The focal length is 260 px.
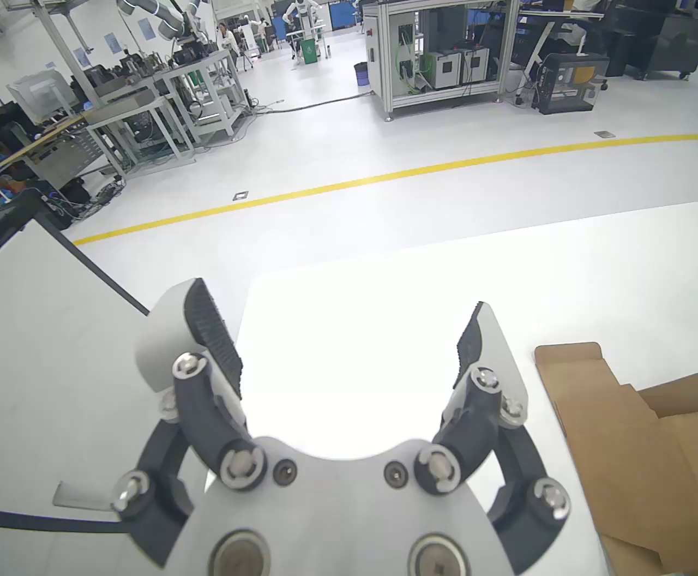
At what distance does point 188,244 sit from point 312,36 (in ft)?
20.991

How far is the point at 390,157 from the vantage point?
2055 millimetres

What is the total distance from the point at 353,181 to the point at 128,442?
6.275 feet

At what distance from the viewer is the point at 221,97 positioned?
114.40 inches

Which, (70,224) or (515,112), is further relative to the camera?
(70,224)

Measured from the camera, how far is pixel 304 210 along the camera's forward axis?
182.5 cm

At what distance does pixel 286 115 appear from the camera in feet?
10.710

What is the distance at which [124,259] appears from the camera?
74.63 inches

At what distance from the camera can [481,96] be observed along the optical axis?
257.0 centimetres

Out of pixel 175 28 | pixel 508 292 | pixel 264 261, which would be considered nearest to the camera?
pixel 508 292

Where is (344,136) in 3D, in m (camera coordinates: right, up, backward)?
(0.041, 1.494, -2.493)

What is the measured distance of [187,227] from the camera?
1.999 metres

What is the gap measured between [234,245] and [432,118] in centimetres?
217.7

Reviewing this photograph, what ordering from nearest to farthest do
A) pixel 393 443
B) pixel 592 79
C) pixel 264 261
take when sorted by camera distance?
pixel 393 443
pixel 264 261
pixel 592 79

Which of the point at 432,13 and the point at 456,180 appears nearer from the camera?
the point at 456,180

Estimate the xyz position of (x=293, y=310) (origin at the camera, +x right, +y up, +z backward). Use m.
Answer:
(-0.075, -0.031, -0.417)

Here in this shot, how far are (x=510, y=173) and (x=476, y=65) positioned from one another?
1416 mm

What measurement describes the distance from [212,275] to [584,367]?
1691 mm

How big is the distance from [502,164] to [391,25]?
5.149 feet

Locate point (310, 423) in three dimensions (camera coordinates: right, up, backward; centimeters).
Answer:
(-3.6, -15.6, -30.5)

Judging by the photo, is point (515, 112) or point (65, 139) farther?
point (65, 139)

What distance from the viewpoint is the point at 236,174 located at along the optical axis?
7.942 feet

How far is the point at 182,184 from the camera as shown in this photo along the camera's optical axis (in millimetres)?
2532
